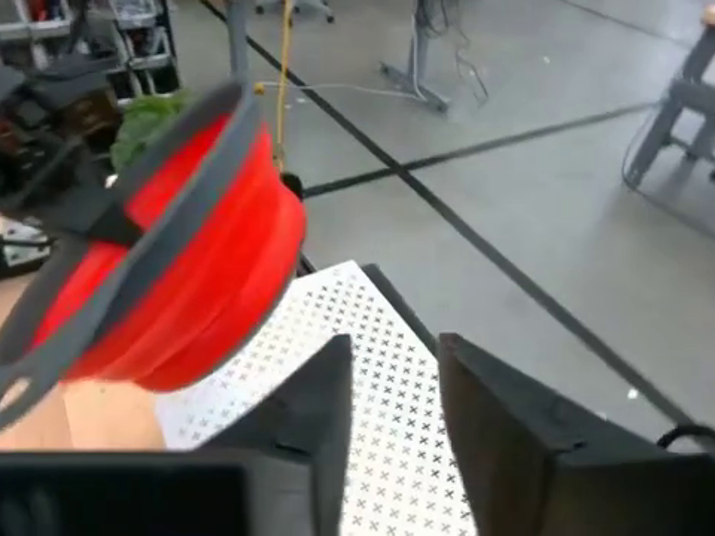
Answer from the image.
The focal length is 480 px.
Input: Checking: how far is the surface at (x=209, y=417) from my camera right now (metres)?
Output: 0.350 m
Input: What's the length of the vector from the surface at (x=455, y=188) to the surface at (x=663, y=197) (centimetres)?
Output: 111.5 cm
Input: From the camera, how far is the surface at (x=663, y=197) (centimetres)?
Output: 253.3 cm
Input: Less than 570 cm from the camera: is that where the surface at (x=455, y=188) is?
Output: yes
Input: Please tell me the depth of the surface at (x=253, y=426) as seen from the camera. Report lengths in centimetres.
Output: 6.3 cm
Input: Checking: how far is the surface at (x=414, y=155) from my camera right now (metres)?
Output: 2.649 m
